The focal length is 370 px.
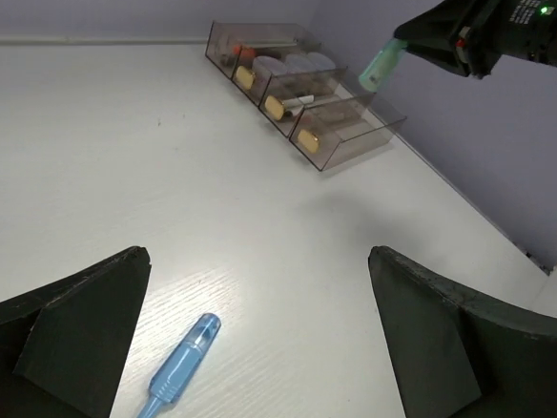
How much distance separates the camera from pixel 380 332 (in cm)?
42.0

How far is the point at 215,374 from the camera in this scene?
0.322 meters

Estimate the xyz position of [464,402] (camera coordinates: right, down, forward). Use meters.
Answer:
(0.039, 0.041, 0.078)

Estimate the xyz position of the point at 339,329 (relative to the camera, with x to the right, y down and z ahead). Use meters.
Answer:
(0.065, 0.130, 0.402)

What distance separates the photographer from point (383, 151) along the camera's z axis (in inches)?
27.45

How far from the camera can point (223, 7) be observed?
0.708 meters

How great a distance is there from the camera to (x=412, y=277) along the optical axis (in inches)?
4.21

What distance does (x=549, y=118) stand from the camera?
61.8 centimetres

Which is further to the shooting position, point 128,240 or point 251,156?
point 251,156

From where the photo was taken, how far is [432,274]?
0.109 m

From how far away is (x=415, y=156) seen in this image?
73.0 cm

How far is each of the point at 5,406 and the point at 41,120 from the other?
0.445 metres

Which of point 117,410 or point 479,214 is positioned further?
point 479,214

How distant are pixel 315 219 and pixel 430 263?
18.3 centimetres

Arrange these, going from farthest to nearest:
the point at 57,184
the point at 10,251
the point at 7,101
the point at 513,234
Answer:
the point at 513,234 → the point at 7,101 → the point at 57,184 → the point at 10,251

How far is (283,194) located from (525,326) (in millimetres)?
448

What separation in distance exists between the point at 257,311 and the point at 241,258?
6.4 cm

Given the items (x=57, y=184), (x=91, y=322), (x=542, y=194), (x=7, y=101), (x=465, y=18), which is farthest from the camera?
(x=542, y=194)

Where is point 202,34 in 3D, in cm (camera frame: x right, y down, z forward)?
(-14.8, -33.8, 72.2)

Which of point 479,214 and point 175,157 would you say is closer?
point 175,157

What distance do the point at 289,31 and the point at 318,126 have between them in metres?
0.377

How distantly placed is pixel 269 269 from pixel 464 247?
354mm

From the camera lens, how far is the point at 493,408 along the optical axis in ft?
0.229
